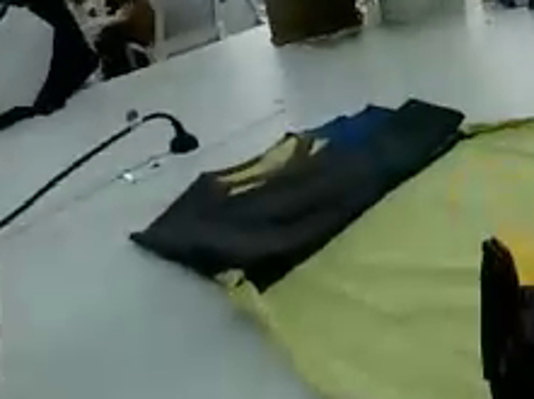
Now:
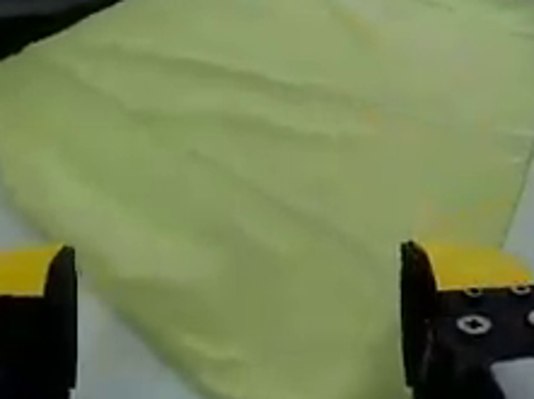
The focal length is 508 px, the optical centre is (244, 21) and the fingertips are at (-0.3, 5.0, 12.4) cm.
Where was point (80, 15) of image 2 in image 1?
[330, 236]
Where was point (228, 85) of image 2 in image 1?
[456, 280]
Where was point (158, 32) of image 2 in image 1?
[395, 242]
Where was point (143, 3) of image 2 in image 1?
[378, 216]
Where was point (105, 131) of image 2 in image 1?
[373, 332]
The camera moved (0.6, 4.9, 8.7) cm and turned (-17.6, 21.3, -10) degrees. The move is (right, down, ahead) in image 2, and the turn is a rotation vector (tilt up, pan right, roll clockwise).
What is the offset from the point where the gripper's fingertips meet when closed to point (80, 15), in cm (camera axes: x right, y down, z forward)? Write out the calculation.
Match in image 1: (330, 236)
Lens distortion: too large to triangulate
Depth ≈ 29.6 cm
Right of the camera ≈ -9.9 cm
Down from the camera ≈ -0.4 cm
From the fingertips = (right, down, depth) − fingertips = (-9.9, -0.4, 29.6) − (-0.3, 5.0, 12.4) = (-9.6, -5.4, 17.2) cm
Between the fingers? no
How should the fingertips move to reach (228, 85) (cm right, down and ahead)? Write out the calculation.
Match in image 1: (456, 280)
Lens distortion: too large to triangulate
Depth ≈ 24.6 cm
Right of the camera = (x − centre x) × depth / focal length = (228 − 244) × 24.6 / 508 = -0.8 cm
Down from the camera = (y − centre y) × depth / focal length = (85 − 21) × 24.6 / 508 = 3.1 cm
From the fingertips = (right, down, depth) − fingertips = (-0.8, 3.1, 24.6) − (-0.3, 5.0, 12.4) = (-0.5, -1.9, 12.2) cm
Between the fingers? no
